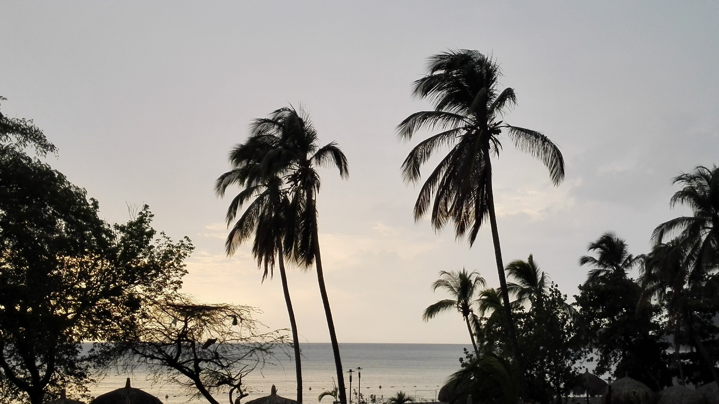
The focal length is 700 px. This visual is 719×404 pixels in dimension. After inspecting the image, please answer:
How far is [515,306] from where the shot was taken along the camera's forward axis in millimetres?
29590

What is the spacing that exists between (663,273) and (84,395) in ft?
67.8

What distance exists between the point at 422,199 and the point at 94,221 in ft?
28.3

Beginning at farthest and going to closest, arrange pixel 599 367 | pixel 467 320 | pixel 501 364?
pixel 467 320
pixel 599 367
pixel 501 364

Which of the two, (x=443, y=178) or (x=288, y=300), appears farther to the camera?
(x=288, y=300)

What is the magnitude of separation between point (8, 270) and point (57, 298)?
208 cm

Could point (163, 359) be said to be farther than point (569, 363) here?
No

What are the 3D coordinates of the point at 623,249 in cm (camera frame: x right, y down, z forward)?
(1584, 286, 4127)

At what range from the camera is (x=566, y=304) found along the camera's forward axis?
24496 millimetres

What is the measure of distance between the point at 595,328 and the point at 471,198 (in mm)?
13568

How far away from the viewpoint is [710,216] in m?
24.6

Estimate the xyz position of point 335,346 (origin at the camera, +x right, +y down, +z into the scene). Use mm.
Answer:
(-771, 4754, 23268)

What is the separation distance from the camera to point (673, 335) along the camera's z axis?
109 feet

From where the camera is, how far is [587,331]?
28.0m

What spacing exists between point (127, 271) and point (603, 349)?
23.0 meters

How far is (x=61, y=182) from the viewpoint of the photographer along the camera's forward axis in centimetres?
1498

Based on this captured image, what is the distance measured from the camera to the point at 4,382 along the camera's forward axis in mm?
18447

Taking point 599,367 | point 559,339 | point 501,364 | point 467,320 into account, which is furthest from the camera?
point 467,320

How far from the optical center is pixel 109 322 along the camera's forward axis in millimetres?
18793

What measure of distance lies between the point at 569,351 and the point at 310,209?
32.0ft

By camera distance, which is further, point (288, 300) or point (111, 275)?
point (288, 300)

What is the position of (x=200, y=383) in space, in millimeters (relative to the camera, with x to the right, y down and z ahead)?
(-4361, 4993, 19677)

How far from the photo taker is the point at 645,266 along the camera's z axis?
3597 centimetres
